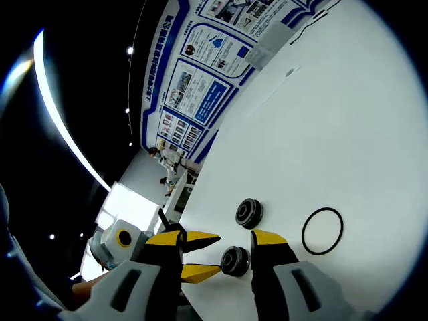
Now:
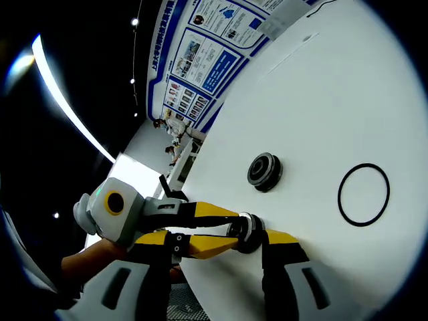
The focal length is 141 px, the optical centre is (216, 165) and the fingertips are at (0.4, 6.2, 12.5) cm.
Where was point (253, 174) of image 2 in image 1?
[240, 216]
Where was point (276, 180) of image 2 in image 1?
[258, 220]
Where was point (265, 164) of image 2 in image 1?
[249, 208]
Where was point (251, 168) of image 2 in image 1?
[238, 212]
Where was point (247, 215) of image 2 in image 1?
[235, 248]
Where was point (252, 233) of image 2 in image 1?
[240, 262]
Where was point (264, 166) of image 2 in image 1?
[248, 210]
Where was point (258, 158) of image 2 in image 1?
[243, 203]
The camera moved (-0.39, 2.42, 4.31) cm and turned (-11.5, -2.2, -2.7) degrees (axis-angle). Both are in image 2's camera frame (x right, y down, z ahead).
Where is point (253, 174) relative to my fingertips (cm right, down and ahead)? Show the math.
Match in image 1: (240, 216)
Lens distortion: too large to triangulate
Depth ≈ 15.4 cm
Right of the camera = (x − centre x) × depth ÷ focal length = (253 − 216) × 15.4 ÷ 141 = 4.0 cm
Down from the camera = (y − centre y) × depth ÷ focal length = (174 − 165) × 15.4 ÷ 141 = 1.0 cm
Offset = (right, down, depth) − fingertips = (4.0, 1.0, 15.4) − (0.4, 6.2, 12.5) = (3.6, -5.2, 2.9) cm
Between the fingers? no
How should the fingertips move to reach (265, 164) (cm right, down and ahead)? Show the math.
Match in image 1: (249, 208)
Lens distortion: too large to triangulate
Depth ≈ 14.5 cm
Right of the camera ≈ 5.3 cm
Down from the camera ≈ -0.2 cm
Offset = (right, down, depth) − fingertips = (5.3, -0.2, 14.5) − (0.4, 6.2, 12.5) = (4.9, -6.4, 2.0) cm
Between the fingers? no
